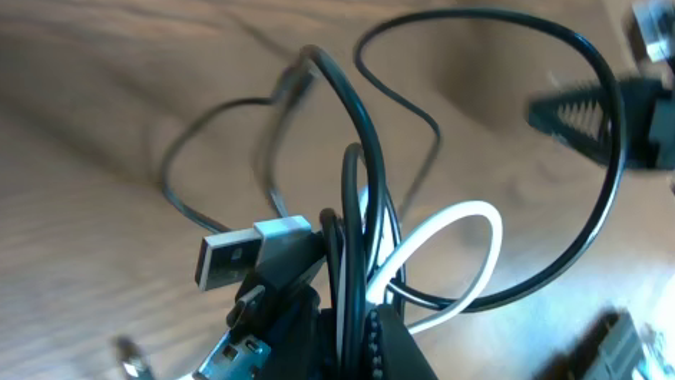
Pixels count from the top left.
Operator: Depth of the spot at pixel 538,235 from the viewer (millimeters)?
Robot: 510 mm.
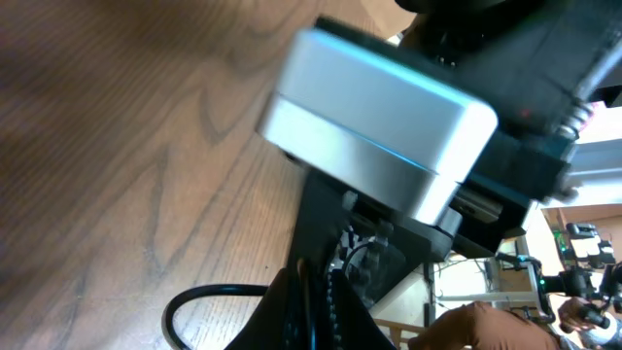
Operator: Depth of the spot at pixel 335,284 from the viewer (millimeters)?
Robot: 82 mm.
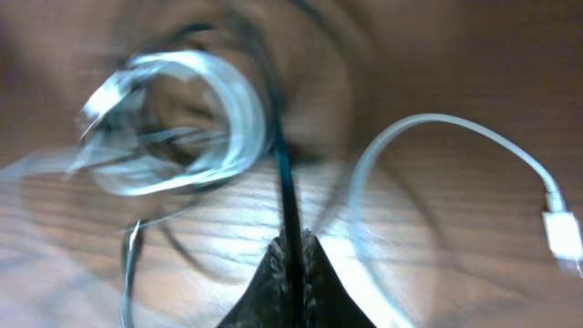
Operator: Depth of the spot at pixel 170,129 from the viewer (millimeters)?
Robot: 163 mm.
